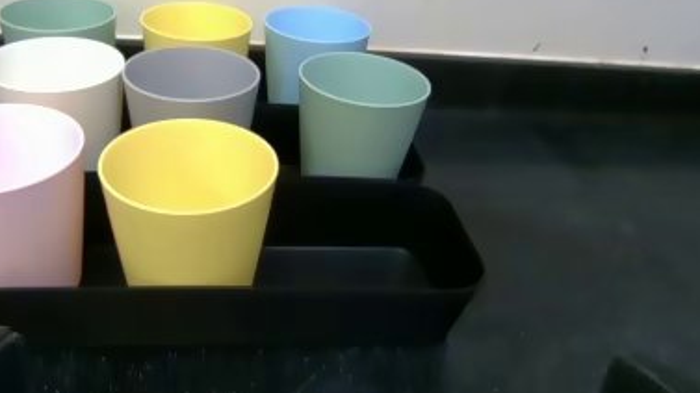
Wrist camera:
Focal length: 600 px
<question>Which side of the green cup at column 355, row 80 would I tap, right or left as seen in the image, to move it farther from the yellow cup at column 186, row 169?</question>
<answer>Left</answer>
<question>Does nudging the green cup at column 355, row 80 toward the left edge of the picture mean closing in on the yellow cup at column 186, row 169 sideways?</question>
<answer>Yes</answer>
<question>If this photo were rotated 360 degrees, which side would the pale grey cup at column 190, row 82 be on, left or right?</question>
<answer>Left</answer>
